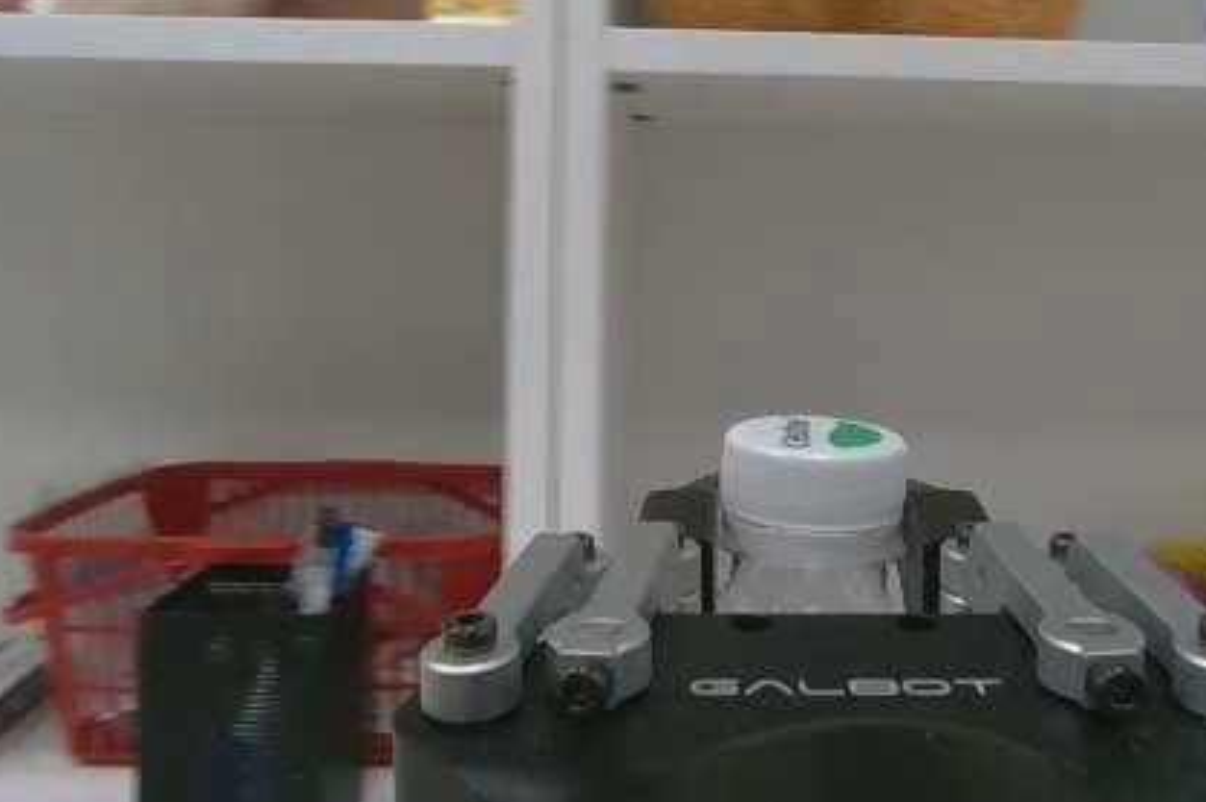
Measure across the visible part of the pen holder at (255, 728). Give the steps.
True span: about 8.4 cm
Edge pixels: (142, 728), (362, 728)
Span in the image = 362 - 142 = 220 px
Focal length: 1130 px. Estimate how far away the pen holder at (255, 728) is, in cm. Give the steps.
Depth = focal length * true span / span in the image = 1130 * 8.4 / 220 = 43.1 cm
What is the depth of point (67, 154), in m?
0.687
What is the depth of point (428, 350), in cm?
69.5
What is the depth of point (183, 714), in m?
0.431
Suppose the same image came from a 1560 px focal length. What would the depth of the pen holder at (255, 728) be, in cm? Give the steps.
Depth = focal length * true span / span in the image = 1560 * 8.4 / 220 = 59.6 cm
